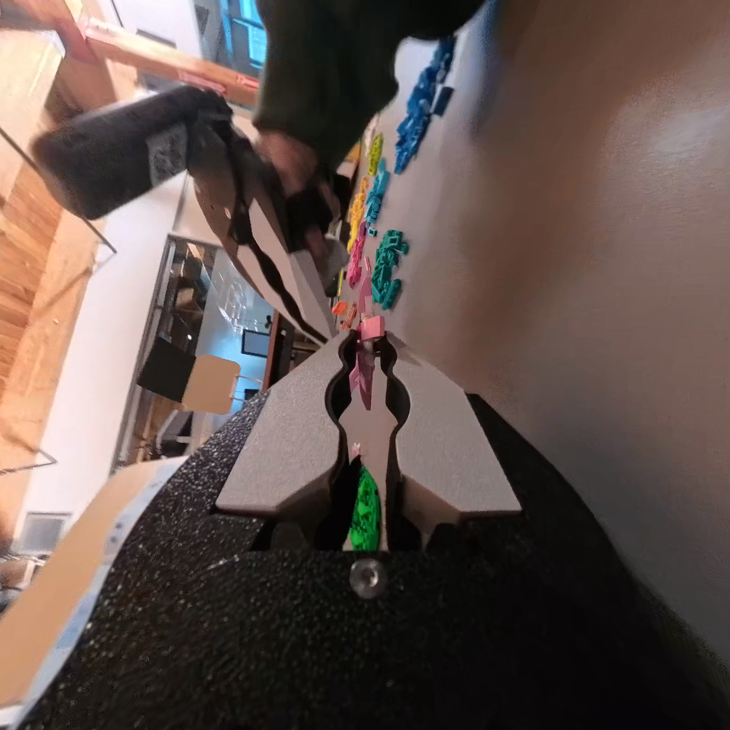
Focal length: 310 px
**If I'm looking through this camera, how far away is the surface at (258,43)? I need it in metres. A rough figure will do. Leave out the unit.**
4.59

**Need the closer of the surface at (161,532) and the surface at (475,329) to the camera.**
surface at (161,532)

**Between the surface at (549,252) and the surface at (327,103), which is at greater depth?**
surface at (327,103)

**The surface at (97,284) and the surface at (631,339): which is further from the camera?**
surface at (97,284)

